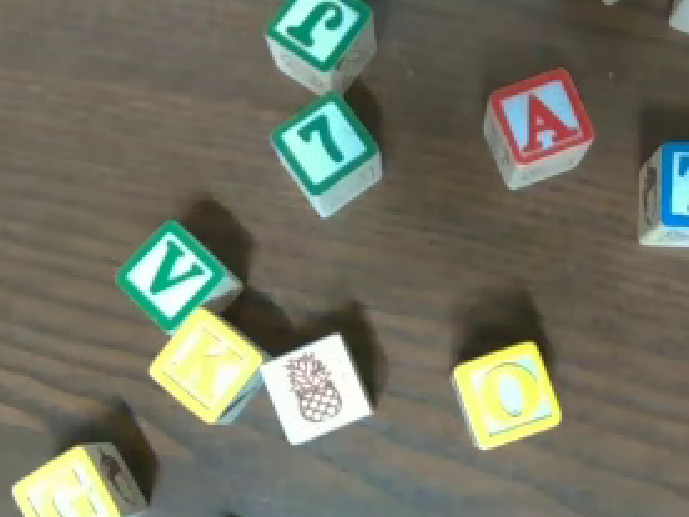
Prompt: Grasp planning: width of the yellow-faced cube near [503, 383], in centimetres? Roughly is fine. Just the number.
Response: 3

